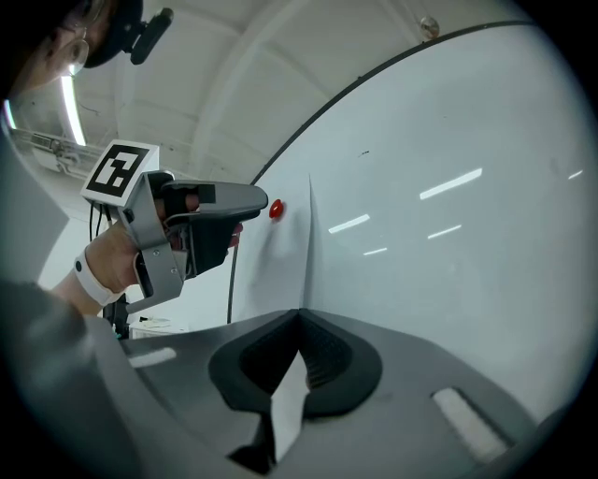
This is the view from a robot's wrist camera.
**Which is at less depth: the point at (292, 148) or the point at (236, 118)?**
the point at (292, 148)

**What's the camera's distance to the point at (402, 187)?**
8.2 centimeters

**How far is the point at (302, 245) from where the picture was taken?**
14.4 centimeters

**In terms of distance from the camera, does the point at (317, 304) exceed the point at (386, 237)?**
yep

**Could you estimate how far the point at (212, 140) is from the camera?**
202.4 centimeters

